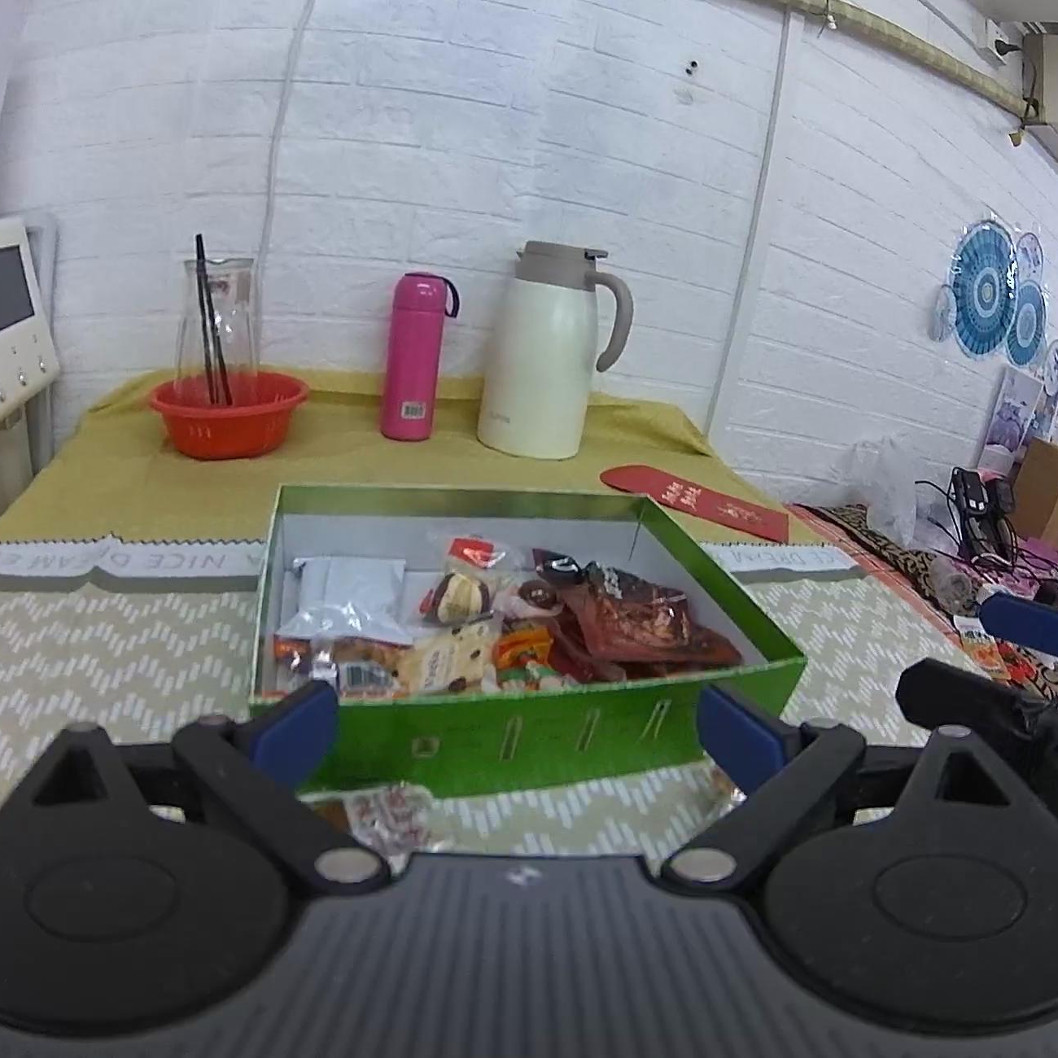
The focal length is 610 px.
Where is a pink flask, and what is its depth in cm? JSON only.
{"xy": [421, 310], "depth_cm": 65.2}
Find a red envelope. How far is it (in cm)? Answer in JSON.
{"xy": [624, 475], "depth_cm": 71.4}
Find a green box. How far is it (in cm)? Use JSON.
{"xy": [452, 744], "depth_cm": 25.0}
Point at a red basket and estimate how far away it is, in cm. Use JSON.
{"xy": [240, 431], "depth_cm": 55.8}
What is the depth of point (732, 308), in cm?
83.9
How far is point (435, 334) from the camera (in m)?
0.673
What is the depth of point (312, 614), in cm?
33.4
